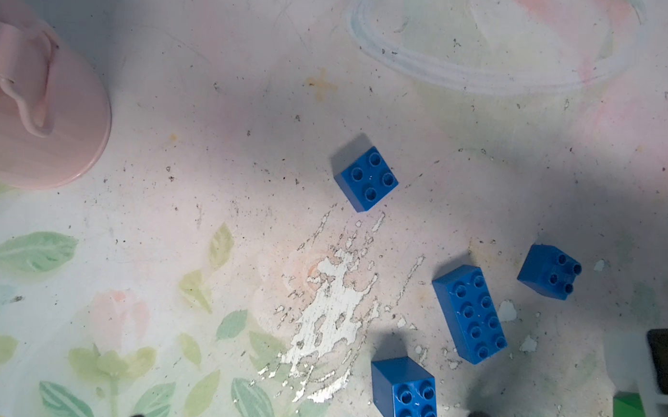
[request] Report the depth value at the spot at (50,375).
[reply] The depth is 19.1 centimetres.
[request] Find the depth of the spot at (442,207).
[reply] It's about 26.7 centimetres away.
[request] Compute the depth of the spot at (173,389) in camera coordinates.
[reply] 21.0 centimetres.
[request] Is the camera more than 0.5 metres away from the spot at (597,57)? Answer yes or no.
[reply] No.
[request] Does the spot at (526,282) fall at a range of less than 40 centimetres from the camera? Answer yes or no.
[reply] Yes.
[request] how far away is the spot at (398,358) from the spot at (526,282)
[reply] Looks like 12.3 centimetres.
